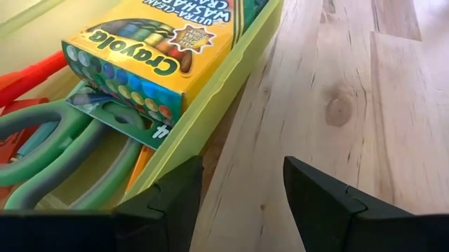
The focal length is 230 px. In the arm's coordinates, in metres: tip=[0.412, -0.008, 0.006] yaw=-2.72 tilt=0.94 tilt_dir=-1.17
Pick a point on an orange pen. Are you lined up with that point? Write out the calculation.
Orange pen: at (28, 78)
Where the gripper would land if lowered vertically: (243, 182)
Gap right in the image ≈ -0.133 m
Gap up in the image ≈ 0.058 m
Image right, in the arm's axes = (cos(yaw), sin(yaw)) = (cos(-2.72), sin(-2.72)) = (-0.912, -0.409)
Image up, in the arm's axes = (-sin(yaw), cos(yaw)) = (0.409, -0.912)
Move = gap right * image right + gap up * image up = -0.133 * (-0.912, -0.409) + 0.058 * (0.409, -0.912) = (0.145, 0.002) m
Goal = tip + move = (0.412, -0.008) + (0.145, 0.002) = (0.557, -0.006) m
Length of the move = sqrt(0.145^2 + 0.002^2) = 0.145 m
Lined up (within 0.02 m)? 0.145 >= 0.02, so no
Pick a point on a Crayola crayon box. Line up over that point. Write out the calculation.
Crayola crayon box: at (154, 56)
Where the gripper would land if lowered vertically: (243, 182)
Gap right in the image ≈ -0.047 m
Gap up in the image ≈ 0.049 m
Image right, in the arm's axes = (cos(yaw), sin(yaw)) = (cos(-2.72), sin(-2.72)) = (-0.912, -0.409)
Image up, in the arm's axes = (-sin(yaw), cos(yaw)) = (0.409, -0.912)
Move = gap right * image right + gap up * image up = -0.047 * (-0.912, -0.409) + 0.049 * (0.409, -0.912) = (0.063, -0.025) m
Goal = tip + move = (0.412, -0.008) + (0.063, -0.025) = (0.475, -0.033) m
Length of the move = sqrt(0.063^2 + (-0.025)^2) = 0.068 m
Already lined up (within 0.02 m)? 0.068 >= 0.02, so no
